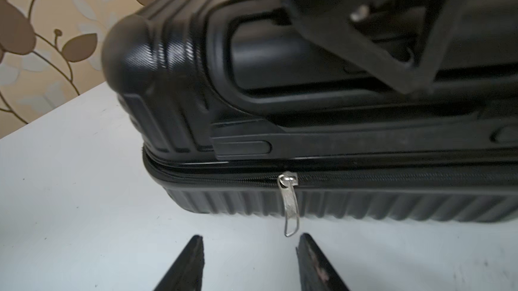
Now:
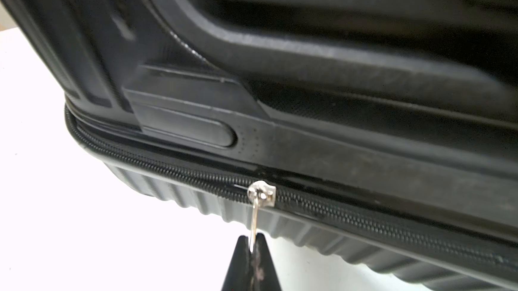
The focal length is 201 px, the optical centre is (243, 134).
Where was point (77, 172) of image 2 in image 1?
[122, 212]
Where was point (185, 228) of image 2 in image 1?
[211, 234]
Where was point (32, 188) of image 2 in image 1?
[92, 231]
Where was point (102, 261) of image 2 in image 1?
[156, 270]
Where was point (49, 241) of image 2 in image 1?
[115, 264]
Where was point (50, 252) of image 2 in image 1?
[117, 271]
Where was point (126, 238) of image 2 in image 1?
[170, 250]
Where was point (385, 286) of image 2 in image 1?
[367, 241]
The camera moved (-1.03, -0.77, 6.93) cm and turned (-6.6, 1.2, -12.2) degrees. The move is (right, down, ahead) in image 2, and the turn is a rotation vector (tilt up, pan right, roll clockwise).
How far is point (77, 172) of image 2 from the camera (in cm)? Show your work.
Match in image 1: (122, 212)
Lens distortion: small
Corrected for the turn = (122, 212) rotated by (6.6, -1.2, 12.2) degrees = (109, 161)
Disparity in x = 109 - 77 = 32 px
Pixels from centre = 109 - 243 = -134 px
Depth = (focal length · move right - pixels from centre · move ahead) / disparity = (201 · (-1.03) - (-134) · 6.93) / 32 = (-207.03 - (-928.62)) / 32 = 721.59 / 32 = 22.5 cm
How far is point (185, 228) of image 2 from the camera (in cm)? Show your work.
Match in image 1: (211, 234)
Lens distortion: small, but non-square pixels can throw off triangulation
Depth by eye ≈ 18.5 cm
